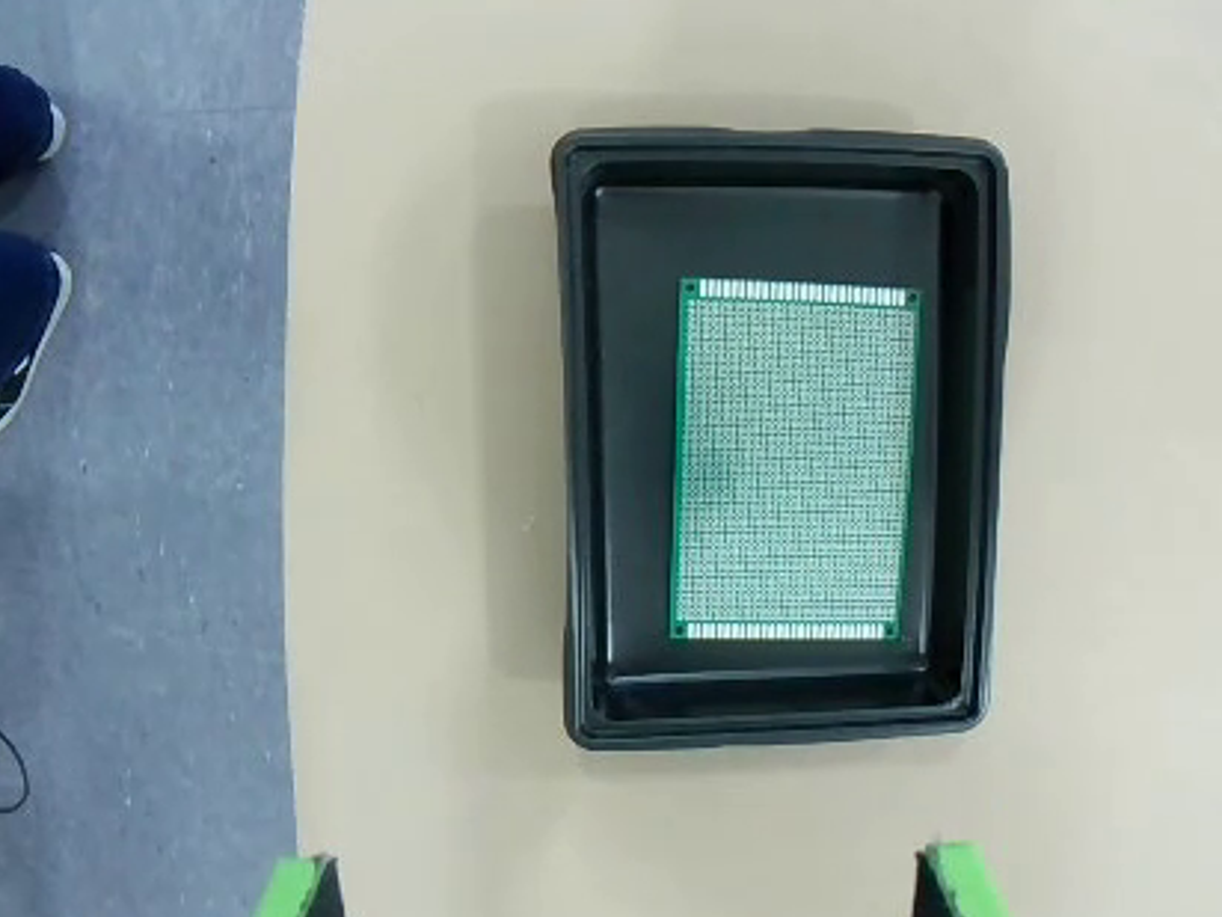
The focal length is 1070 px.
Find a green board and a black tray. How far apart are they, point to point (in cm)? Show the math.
Green board: pixel (796, 390), depth ≈ 34.3 cm
Black tray: pixel (659, 206), depth ≈ 32.7 cm
Offset across the image ≈ 7.2 cm
Depth offset = 34.3 − 32.7 = 1.6 cm
Straight-line distance = √(offset across the image² + depth offset²) = √(7.2² + 1.6²) = 7.4 cm
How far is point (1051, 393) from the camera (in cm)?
34.8
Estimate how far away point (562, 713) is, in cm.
36.5
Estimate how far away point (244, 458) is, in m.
1.21
